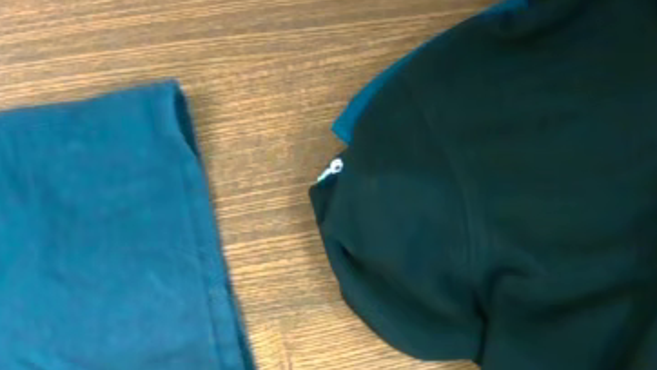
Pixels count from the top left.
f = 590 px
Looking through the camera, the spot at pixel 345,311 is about 0.31 metres away.
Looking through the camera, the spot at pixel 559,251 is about 0.31 metres away.
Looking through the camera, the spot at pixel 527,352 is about 0.29 metres away.
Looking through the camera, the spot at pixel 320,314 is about 0.31 metres away.
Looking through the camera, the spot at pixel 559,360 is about 0.29 metres away.
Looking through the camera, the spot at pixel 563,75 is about 0.34 metres away.
